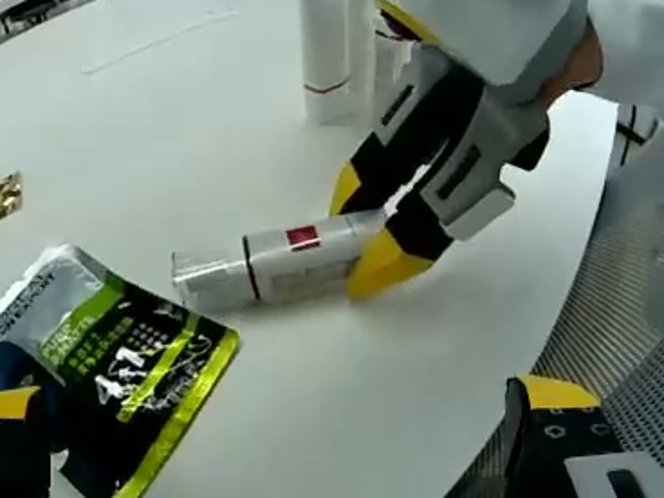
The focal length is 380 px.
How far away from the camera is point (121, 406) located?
160 millimetres

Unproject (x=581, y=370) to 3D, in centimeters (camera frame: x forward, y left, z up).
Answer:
(18.2, -14.9, -7.4)

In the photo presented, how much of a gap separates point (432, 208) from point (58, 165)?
12.53 inches

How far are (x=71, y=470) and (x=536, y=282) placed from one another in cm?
28.5

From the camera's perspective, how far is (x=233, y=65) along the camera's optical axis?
1.287 ft

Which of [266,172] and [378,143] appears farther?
[266,172]

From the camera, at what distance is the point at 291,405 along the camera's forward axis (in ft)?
0.570

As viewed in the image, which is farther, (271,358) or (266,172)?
(266,172)

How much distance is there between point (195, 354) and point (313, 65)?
0.222 meters

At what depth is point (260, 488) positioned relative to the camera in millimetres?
147

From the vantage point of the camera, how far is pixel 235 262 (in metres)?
0.189

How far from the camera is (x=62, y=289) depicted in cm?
19.8

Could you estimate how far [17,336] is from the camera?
172 mm

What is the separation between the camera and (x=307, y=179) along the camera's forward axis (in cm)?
27.1

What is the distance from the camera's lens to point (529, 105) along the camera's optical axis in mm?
128

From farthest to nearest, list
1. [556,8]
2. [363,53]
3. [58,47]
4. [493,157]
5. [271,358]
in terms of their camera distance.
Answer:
[58,47] > [363,53] > [271,358] > [493,157] > [556,8]

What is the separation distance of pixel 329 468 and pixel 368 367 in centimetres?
5.5

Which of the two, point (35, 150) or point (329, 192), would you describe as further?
point (35, 150)

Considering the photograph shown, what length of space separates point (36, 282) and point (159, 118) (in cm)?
19.7

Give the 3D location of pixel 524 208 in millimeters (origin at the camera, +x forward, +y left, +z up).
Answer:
(262, -146, 27)

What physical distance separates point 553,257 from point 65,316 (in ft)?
1.037

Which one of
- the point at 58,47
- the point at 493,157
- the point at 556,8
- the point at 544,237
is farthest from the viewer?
the point at 58,47

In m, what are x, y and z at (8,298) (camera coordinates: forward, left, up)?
(0.188, 0.214, -0.040)
